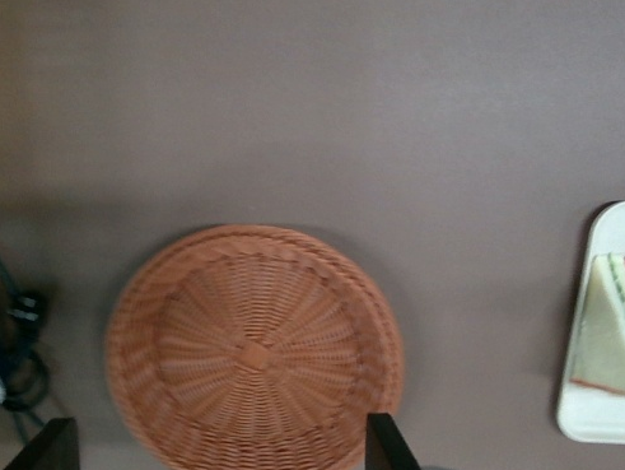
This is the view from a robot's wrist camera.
Prompt: Tell me the distance from the viewpoint to point (45,129).
Response: roughly 48.3 cm

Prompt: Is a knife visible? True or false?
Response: false

Prompt: Estimate the distance from the camera to point (490,45).
Response: roughly 47.2 cm

